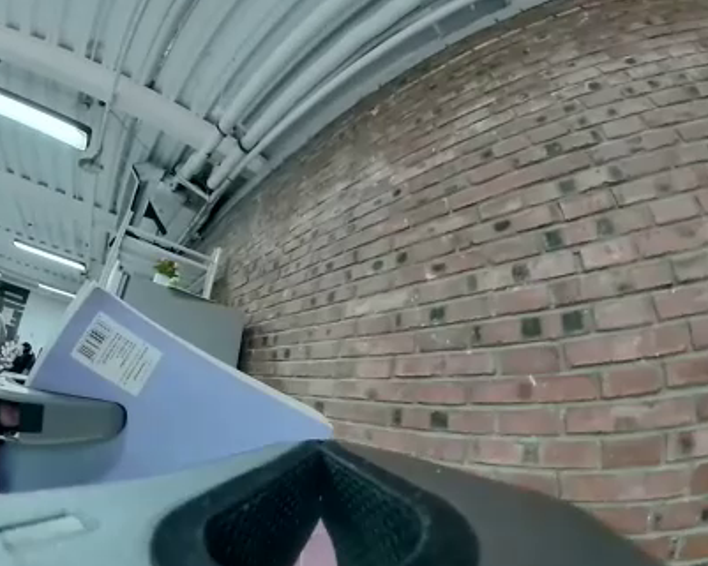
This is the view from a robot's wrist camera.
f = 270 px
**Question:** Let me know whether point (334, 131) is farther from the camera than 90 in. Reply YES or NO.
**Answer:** NO

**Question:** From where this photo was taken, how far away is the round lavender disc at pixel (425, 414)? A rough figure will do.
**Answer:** No round lavender disc in view, so I can't say.

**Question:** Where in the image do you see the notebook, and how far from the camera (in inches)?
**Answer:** (170, 390), 7 in

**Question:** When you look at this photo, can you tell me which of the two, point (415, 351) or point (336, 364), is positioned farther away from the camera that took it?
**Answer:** Point (336, 364), by depth.

